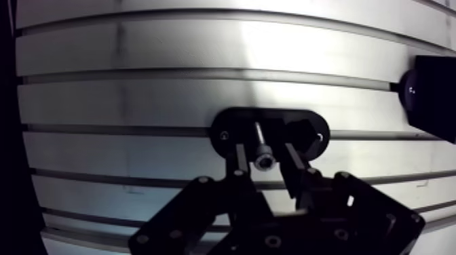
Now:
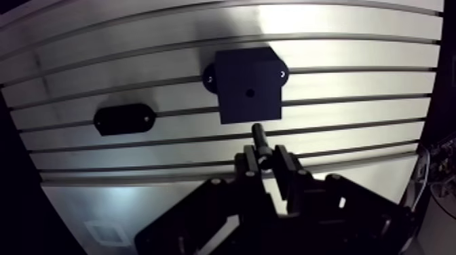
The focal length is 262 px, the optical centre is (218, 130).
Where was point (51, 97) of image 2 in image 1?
[124, 67]
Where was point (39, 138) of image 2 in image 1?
[61, 148]
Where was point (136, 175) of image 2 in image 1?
hidden
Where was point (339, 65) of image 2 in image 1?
out of view
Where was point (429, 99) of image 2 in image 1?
out of view
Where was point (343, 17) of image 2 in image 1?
out of view
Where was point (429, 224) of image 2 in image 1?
out of view
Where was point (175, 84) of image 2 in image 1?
[366, 89]
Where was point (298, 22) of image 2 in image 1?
out of view
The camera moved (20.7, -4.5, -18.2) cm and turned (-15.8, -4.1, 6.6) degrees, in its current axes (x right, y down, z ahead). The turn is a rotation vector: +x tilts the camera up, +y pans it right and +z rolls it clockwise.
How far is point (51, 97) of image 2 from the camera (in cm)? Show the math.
In image 1: (124, 67)
Lens distortion: too large to triangulate
Depth ≈ 37.2 cm
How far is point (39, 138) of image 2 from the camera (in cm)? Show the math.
In image 1: (61, 148)
Lens distortion: too large to triangulate
Depth ≈ 41.7 cm
